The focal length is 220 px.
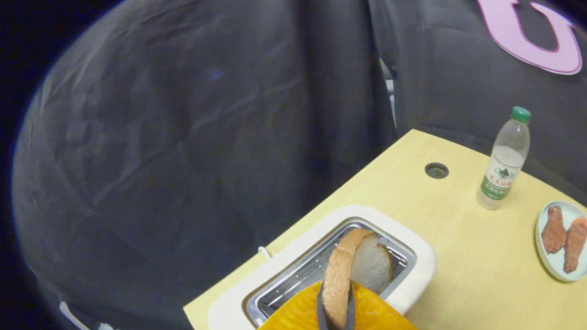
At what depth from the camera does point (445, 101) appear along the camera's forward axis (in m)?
0.491

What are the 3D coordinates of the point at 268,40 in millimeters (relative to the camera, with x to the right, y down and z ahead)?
(-72, -321, 414)

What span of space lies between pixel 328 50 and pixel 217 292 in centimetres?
66.0

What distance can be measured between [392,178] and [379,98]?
341mm

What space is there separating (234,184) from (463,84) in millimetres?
653

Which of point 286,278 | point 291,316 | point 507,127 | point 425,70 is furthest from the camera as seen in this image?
point 425,70

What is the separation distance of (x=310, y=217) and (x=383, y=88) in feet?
1.675

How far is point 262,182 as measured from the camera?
52.6 centimetres

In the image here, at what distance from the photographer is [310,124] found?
55.3 cm

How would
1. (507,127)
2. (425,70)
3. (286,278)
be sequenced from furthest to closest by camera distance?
1. (425,70)
2. (507,127)
3. (286,278)

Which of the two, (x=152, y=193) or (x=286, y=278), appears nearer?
(x=286, y=278)

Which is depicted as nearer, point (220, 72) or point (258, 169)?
point (220, 72)

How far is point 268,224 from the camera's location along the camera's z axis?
0.564m

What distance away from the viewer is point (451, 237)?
0.280 m

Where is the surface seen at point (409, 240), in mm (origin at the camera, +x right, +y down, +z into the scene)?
(95, 71, 153)

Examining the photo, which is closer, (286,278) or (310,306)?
(310,306)

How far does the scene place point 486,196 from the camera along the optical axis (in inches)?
11.20

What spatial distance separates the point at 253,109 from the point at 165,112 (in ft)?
0.633

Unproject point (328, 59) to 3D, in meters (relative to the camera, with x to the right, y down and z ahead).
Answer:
(0.072, -0.317, 0.503)

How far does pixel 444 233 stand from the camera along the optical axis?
0.954 feet

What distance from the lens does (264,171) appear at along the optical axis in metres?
0.523

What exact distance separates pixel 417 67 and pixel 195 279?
91.7 centimetres

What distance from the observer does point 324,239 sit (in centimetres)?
18.5
